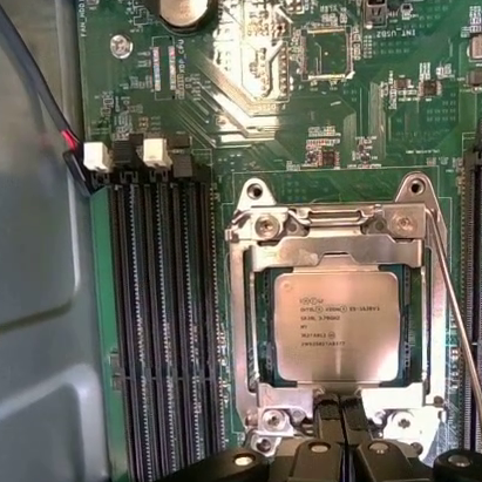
Q1. Estimate the camera's range to the thin metal lever. I need it in centimetres. Round it.
A1. 16

Q2. width of the cpu in centimetres? Round it.
A2. 4

Q3. how far the thin metal lever at pixel x=468, y=358 from the cpu at pixel x=334, y=326
I need it in centimetres. Round it.
A3. 5

